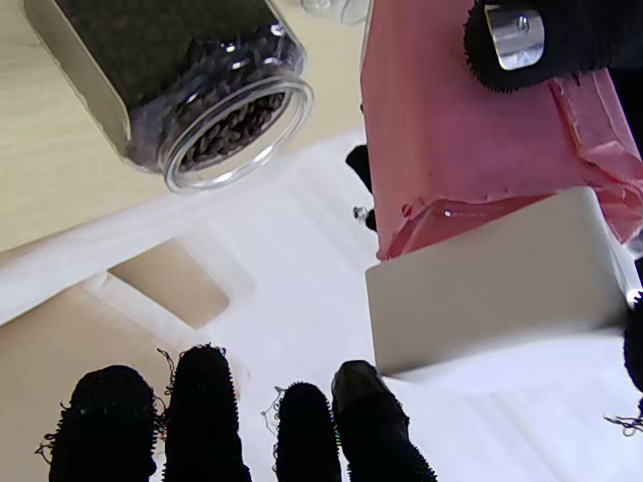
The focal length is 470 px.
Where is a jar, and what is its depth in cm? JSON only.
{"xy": [184, 67], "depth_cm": 21.2}
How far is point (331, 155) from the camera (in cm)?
81.8
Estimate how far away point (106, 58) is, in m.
0.216
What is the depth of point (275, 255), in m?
0.660
